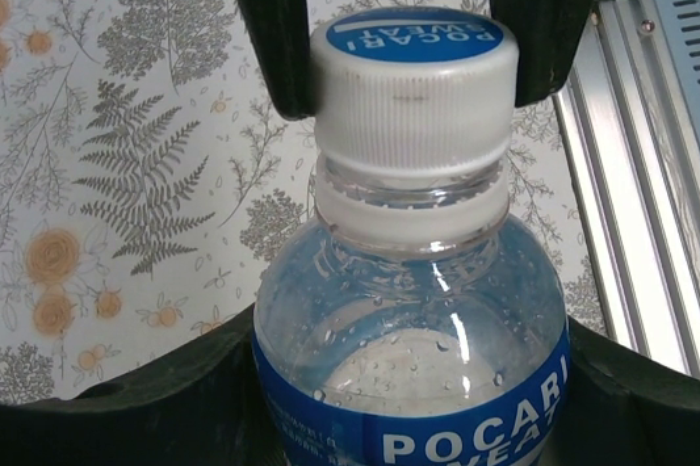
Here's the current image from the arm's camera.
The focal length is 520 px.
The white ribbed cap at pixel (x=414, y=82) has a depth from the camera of 6.1 cm.
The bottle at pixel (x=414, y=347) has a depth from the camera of 8.1 cm.
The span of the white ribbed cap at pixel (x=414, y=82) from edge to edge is 2.6 cm.
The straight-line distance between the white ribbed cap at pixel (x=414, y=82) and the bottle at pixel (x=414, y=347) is 4.1 cm.
